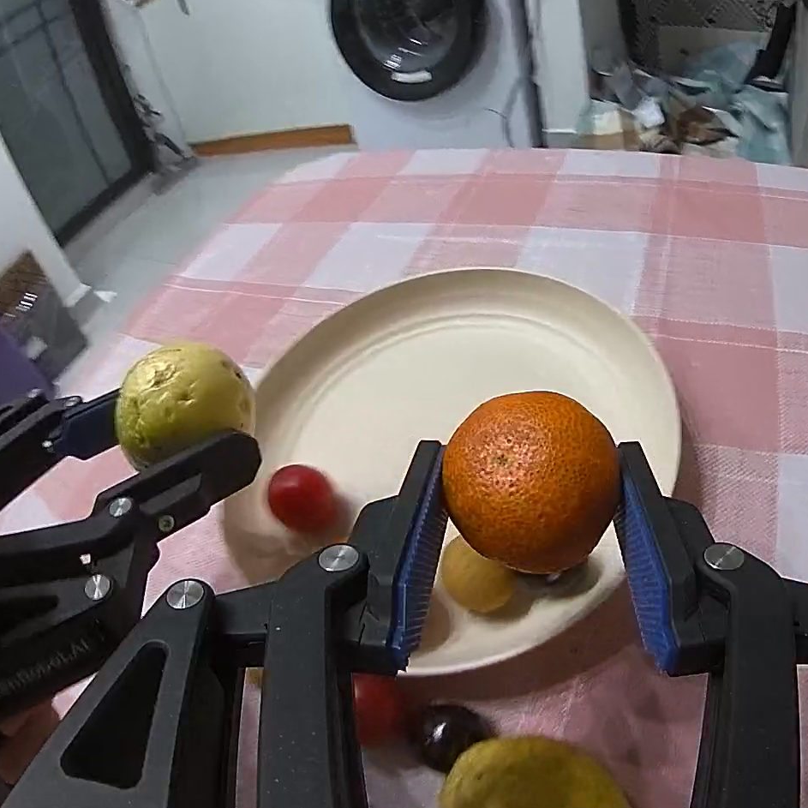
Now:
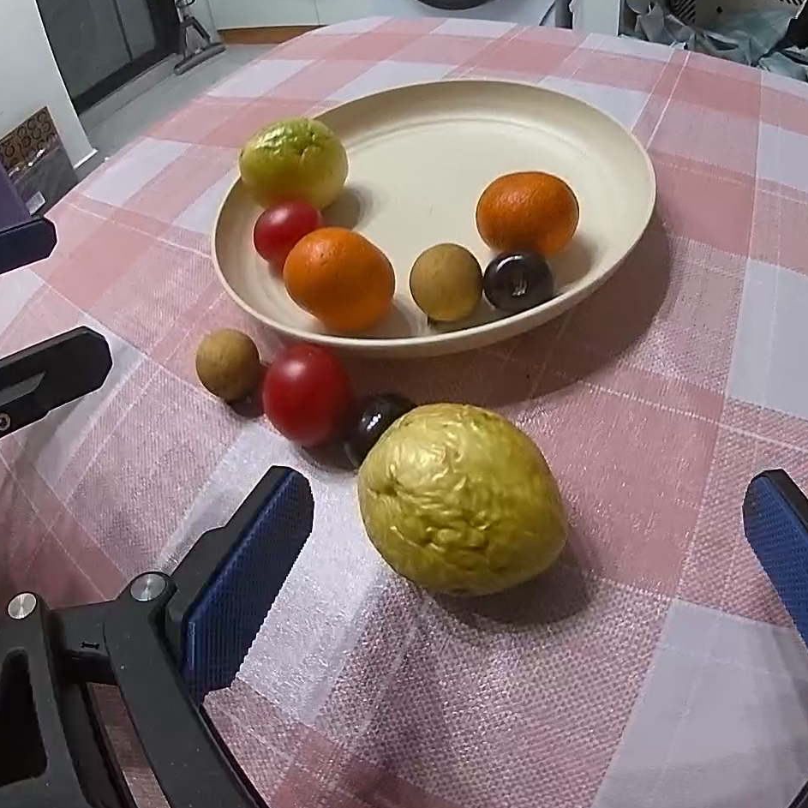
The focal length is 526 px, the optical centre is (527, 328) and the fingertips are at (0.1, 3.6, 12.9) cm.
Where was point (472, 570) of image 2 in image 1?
out of view
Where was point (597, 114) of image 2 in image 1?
[598, 304]
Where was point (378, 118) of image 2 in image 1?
[361, 329]
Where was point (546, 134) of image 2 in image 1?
[547, 329]
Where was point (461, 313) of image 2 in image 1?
[500, 604]
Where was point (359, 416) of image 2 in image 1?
[421, 724]
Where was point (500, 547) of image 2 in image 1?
out of view
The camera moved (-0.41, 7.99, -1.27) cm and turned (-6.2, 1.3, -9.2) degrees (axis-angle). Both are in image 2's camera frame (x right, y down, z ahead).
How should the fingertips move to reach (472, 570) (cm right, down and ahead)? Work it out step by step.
Same point in image 1: out of view, so can't triangulate
Estimated depth ~ 11.0 cm
Right of the camera ~ -1.2 cm
Down from the camera ~ 5.5 cm
From the fingertips = (right, down, depth) - fingertips = (-1.2, 5.5, 11.0) - (0.1, 3.6, 12.9) = (-1.3, 1.9, -1.9) cm
Would closing now pinch that exact spot? maybe
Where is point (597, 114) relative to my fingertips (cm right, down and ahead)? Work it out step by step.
Same point in image 1: (598, 304)
Lens distortion: too large to triangulate
Estimated depth ~ 25.7 cm
Right of the camera ~ 3.7 cm
Down from the camera ~ -11.2 cm
From the fingertips = (right, down, depth) - fingertips = (3.7, -11.2, 25.7) - (0.1, 3.6, 12.9) = (3.6, -14.8, 12.8) cm
Would closing now pinch that exact spot? no
